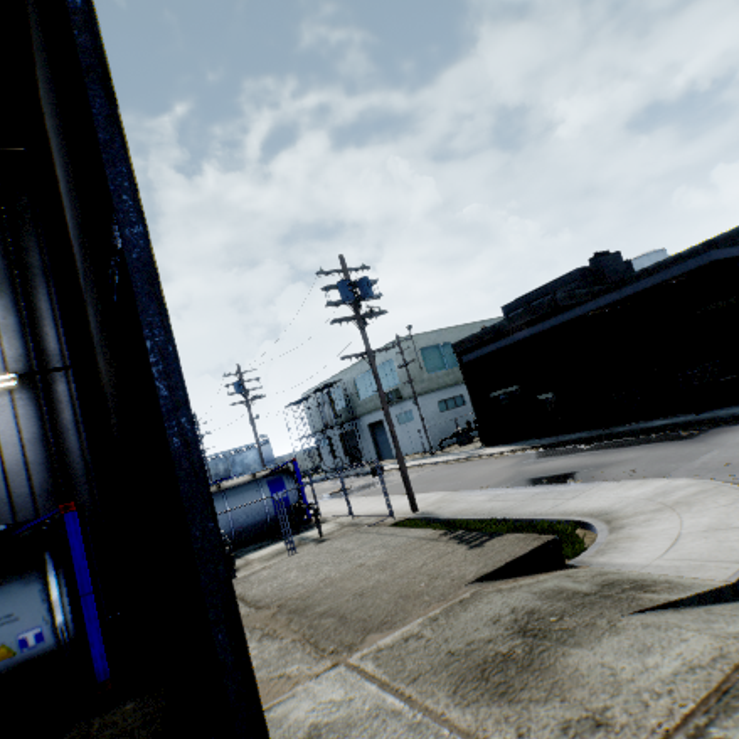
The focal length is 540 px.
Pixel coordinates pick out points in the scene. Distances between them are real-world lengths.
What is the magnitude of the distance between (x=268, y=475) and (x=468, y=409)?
2548cm

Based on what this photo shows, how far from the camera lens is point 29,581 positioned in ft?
30.2

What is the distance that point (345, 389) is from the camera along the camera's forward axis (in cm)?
5534

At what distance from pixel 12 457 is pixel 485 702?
11.3 metres

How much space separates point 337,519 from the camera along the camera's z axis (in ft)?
78.0

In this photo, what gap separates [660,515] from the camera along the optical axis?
1049 cm

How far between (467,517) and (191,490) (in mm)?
12949

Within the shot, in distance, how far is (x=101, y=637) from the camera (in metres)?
9.37

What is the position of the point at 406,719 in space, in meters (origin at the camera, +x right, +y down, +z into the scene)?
(0.38, 3.35, 5.36)

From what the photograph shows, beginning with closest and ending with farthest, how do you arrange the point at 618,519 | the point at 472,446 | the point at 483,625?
the point at 483,625
the point at 618,519
the point at 472,446

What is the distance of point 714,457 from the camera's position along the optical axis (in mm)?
14590

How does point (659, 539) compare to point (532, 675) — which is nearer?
point (532, 675)

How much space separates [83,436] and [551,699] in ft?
37.7

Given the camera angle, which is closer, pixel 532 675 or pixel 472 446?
pixel 532 675

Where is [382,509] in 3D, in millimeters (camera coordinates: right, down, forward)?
(643, 5730, 22605)

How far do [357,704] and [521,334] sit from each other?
963 inches

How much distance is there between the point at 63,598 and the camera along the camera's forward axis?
929 cm

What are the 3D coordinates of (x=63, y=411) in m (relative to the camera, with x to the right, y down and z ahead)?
(-6.89, 0.92, 12.67)

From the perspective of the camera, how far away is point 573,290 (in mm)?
30447

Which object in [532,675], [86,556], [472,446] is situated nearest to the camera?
[532,675]

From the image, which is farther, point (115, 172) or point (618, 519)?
point (618, 519)

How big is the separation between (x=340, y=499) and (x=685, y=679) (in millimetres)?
27549

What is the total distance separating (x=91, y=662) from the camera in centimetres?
927
